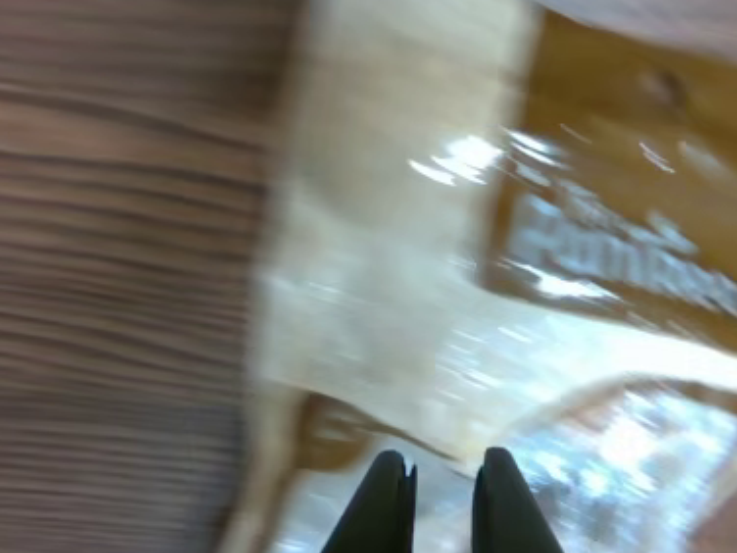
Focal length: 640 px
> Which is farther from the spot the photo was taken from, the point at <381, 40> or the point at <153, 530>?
the point at <153, 530>
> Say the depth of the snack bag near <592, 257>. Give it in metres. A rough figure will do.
0.15 m
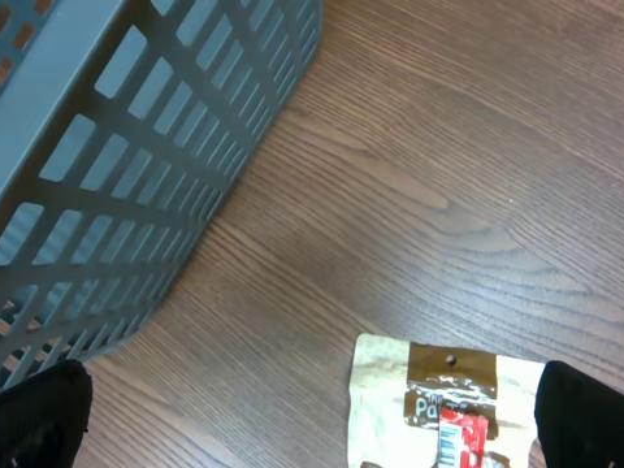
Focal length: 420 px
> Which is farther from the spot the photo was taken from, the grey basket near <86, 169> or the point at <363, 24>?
the point at <363, 24>
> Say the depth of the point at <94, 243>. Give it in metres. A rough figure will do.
0.20 m
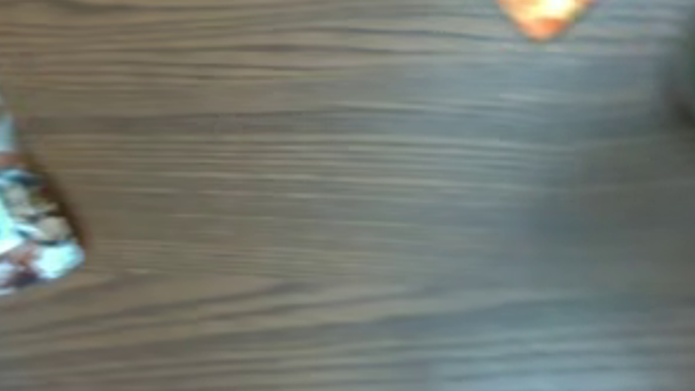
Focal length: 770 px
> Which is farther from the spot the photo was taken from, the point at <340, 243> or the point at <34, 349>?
the point at <34, 349>
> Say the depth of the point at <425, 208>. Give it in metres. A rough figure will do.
0.38 m
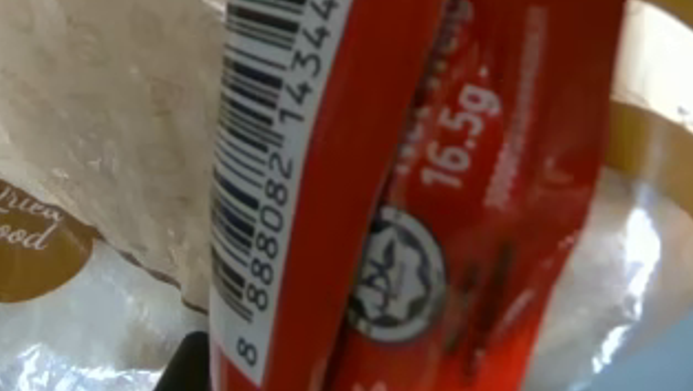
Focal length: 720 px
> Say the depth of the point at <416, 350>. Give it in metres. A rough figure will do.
0.06 m
